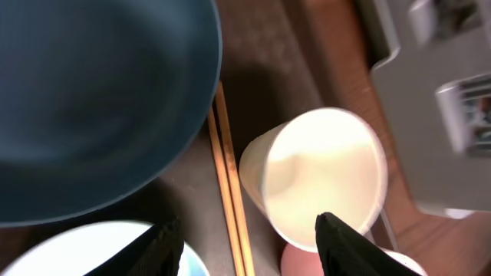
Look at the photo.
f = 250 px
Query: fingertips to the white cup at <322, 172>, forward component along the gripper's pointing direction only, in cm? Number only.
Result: 8.1
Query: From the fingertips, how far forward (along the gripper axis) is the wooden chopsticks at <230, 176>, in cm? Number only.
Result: 9.4
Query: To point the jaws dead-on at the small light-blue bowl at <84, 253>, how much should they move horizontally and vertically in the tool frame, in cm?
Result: left: 10.1 and down: 6.1
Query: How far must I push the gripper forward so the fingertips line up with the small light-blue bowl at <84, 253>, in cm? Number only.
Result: 3.6
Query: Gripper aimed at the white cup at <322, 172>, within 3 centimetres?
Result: no
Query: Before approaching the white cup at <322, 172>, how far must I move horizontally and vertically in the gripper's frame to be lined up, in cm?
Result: right: 5.5 and down: 3.0
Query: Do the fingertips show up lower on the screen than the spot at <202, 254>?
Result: no
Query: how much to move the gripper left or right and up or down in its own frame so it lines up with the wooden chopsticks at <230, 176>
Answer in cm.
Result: left: 1.3 and down: 4.3
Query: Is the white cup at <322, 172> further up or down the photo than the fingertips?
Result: up
